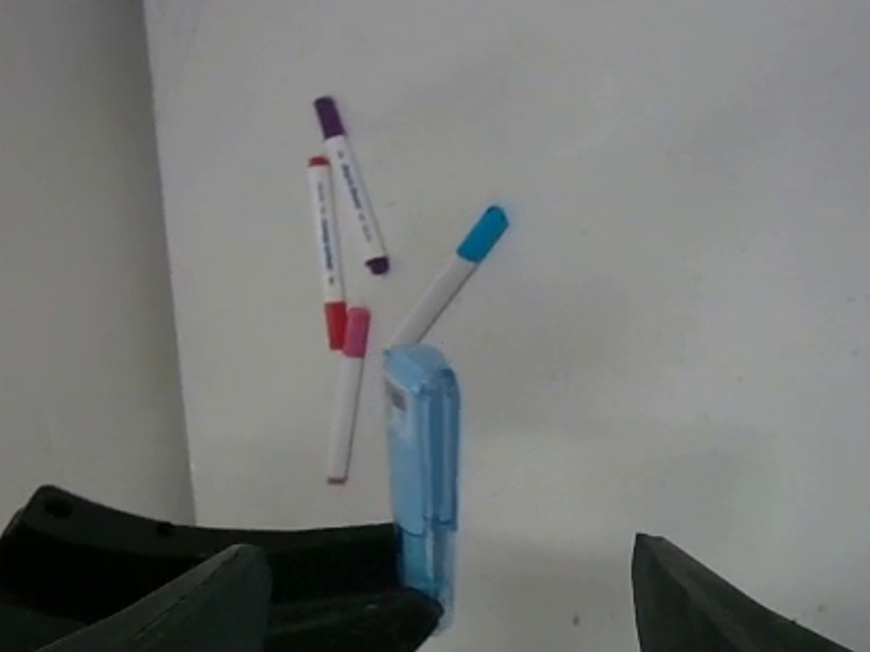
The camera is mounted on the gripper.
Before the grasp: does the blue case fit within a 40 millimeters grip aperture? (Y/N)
Y
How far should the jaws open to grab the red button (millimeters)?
I can't answer that: there isn't a red button in the photo.
